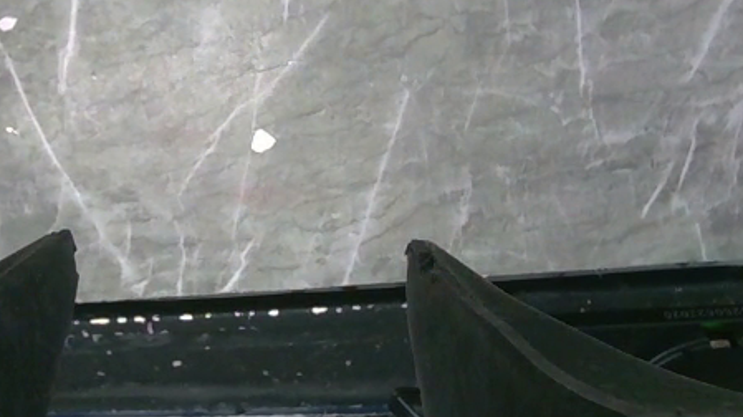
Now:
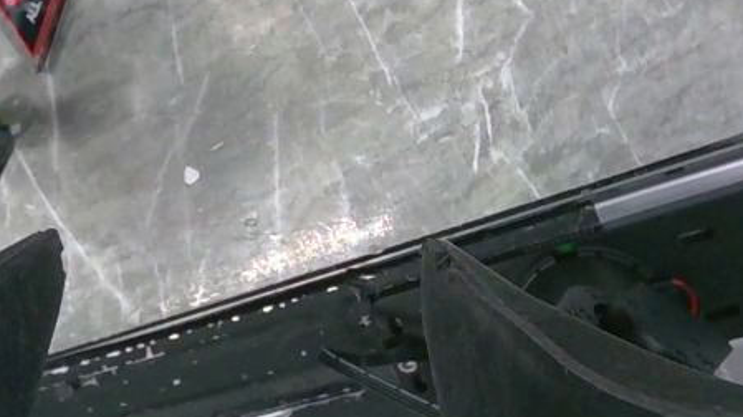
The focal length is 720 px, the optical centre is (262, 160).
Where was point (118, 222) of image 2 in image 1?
[141, 176]
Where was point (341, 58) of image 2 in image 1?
[528, 40]
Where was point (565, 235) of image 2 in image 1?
[717, 307]
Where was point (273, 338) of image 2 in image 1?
[315, 341]
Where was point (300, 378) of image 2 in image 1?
[335, 385]
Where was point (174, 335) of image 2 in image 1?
[187, 315]
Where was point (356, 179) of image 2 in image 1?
[487, 193]
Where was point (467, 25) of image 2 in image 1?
[718, 39]
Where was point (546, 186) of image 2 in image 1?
[720, 249]
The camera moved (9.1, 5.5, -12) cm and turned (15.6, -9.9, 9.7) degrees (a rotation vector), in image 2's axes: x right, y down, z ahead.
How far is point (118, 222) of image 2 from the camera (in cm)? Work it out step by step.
Match in image 1: (141, 176)
Lens distortion: small
With the camera's turn undone = (141, 176) rotated by (-15.6, 9.9, -9.7) degrees = (286, 387)
Parallax in x = 286 - 118 = 168 px
Pixels from centre = 286 - 262 = 24 px
Depth = (focal length × move right - pixels from centre × move ahead) / parallax = (720 × 9.1 - 24 × (-12)) / 168 = (6552 - (-288)) / 168 = 6840 / 168 = 40.7 cm
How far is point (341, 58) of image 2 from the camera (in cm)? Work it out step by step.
Match in image 1: (528, 40)
Lens distortion: small
With the camera's turn undone = (528, 40) rotated by (-15.6, 9.9, -9.7) degrees = (665, 178)
Parallax in x = 665 - 341 = 324 px
Pixels from centre = 665 - 262 = 403 px
Depth = (focal length × move right - pixels from centre × move ahead) / parallax = (720 × 9.1 - 403 × (-12)) / 324 = (6552 - (-4836)) / 324 = 11388 / 324 = 35.1 cm
